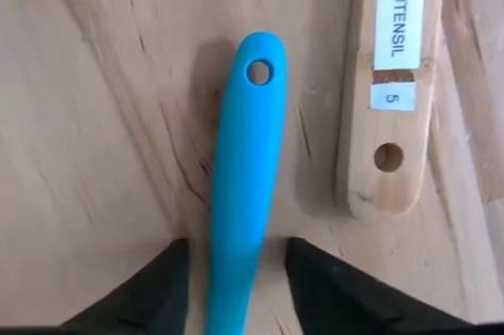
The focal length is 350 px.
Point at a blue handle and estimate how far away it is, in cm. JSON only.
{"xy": [252, 111], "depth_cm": 8.2}
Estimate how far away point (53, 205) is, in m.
0.10
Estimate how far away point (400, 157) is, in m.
0.09
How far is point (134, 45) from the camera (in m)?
0.09
